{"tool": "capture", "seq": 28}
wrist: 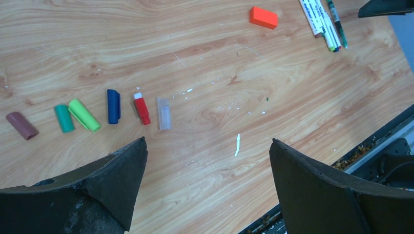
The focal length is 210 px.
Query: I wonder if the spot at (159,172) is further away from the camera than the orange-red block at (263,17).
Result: nope
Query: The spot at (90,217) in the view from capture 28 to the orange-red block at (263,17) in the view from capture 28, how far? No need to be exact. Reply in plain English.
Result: Roughly 38 centimeters in a straight line.
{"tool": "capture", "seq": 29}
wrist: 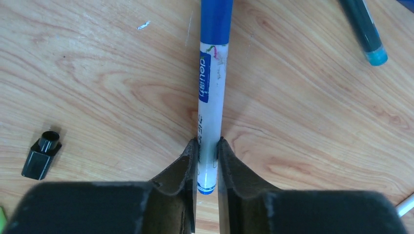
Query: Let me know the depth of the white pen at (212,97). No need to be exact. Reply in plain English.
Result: Somewhere near 12 centimeters.
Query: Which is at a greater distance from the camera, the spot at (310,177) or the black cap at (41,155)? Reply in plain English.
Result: the spot at (310,177)
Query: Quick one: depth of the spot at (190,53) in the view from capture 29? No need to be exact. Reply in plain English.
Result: Its depth is about 12 centimeters.
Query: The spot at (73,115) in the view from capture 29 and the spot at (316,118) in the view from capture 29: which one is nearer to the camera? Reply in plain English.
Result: The spot at (73,115) in the view from capture 29 is in front.
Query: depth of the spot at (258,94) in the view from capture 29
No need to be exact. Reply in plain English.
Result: It's 14 centimeters away.
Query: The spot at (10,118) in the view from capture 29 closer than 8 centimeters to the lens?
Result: nope
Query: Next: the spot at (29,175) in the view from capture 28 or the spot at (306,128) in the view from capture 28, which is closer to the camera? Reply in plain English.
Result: Going with the spot at (29,175) in the view from capture 28.
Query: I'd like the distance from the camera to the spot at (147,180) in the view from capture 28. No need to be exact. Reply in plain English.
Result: Close to 26 centimeters.
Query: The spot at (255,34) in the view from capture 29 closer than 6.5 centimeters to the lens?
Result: nope
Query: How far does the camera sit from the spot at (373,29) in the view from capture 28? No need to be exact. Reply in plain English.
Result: 50 centimeters or so.
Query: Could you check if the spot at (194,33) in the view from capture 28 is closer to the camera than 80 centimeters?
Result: yep
